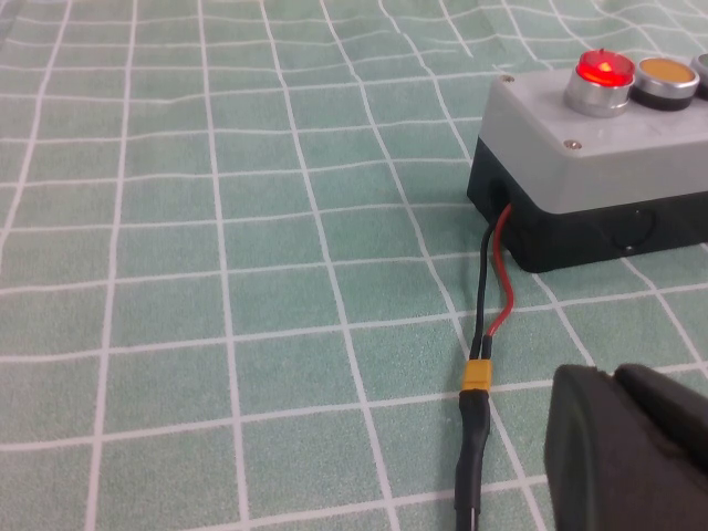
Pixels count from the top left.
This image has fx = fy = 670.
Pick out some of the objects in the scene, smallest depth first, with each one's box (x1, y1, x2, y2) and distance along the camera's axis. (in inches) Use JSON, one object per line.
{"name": "black cable", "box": [455, 388, 491, 531], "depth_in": 9.9}
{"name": "black cable", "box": [469, 218, 497, 360], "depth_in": 10.9}

